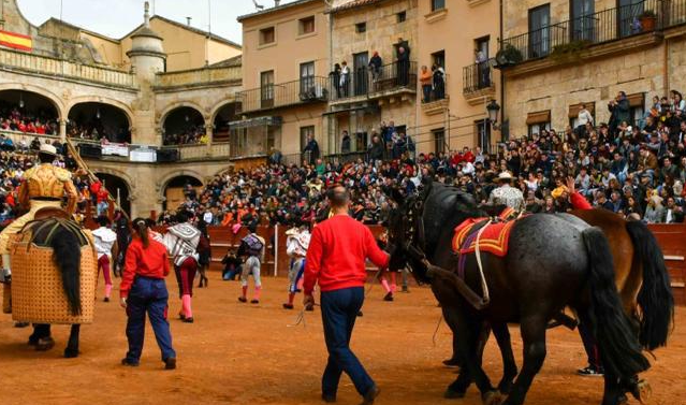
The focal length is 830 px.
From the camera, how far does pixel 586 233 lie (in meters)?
6.27

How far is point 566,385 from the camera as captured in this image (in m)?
7.70

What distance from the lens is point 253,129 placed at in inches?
1718

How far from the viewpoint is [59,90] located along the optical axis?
48.5 metres

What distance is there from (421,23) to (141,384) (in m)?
28.7

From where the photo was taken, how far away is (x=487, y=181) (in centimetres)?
2123

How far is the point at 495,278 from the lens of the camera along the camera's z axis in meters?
6.55

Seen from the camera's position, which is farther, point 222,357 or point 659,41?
point 659,41

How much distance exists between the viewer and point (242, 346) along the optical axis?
1048 cm

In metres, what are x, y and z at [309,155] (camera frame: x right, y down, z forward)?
(-1.52, -2.20, 38.89)

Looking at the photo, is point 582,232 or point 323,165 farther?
point 323,165

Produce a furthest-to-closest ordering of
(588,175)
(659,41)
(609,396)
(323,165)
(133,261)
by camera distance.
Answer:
1. (323,165)
2. (659,41)
3. (588,175)
4. (133,261)
5. (609,396)

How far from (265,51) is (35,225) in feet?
114

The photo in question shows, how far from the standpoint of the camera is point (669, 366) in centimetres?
853

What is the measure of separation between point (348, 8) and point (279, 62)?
5.69m

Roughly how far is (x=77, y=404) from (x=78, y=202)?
15.3 ft

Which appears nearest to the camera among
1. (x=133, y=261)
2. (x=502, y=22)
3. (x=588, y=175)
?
(x=133, y=261)

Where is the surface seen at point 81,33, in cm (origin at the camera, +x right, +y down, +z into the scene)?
(-1673, -1082, 5528)

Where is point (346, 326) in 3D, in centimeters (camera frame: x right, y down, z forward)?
(3, 100, 673)

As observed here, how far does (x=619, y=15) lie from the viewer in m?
24.9

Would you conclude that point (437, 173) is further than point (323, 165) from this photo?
No

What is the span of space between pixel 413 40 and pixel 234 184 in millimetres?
10569

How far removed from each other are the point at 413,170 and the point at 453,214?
2048 cm
